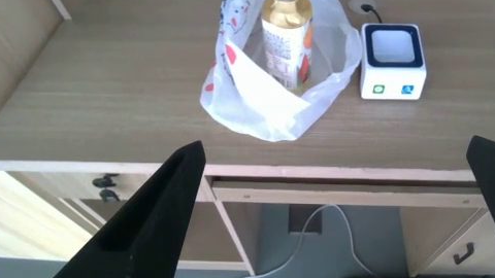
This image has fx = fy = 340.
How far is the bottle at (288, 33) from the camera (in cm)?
47.5
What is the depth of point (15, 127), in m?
0.52
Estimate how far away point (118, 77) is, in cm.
57.4
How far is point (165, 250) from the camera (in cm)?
9.7
